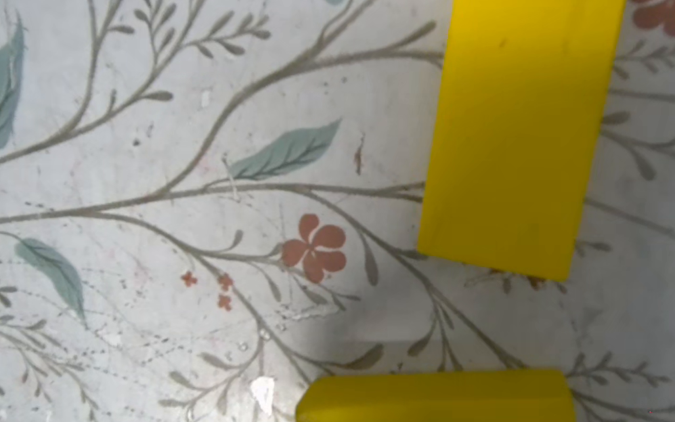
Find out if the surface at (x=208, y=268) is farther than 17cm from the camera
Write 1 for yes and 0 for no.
0
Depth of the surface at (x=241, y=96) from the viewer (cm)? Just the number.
11.4
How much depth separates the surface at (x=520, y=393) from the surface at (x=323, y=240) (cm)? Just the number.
2.2
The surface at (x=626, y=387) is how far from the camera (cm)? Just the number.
9.4
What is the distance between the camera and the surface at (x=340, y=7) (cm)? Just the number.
10.4
